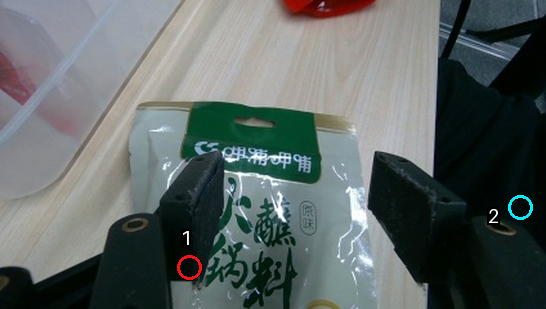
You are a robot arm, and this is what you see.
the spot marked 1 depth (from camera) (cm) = 7.0
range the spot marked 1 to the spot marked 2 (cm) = 27.7
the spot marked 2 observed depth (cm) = 22.9
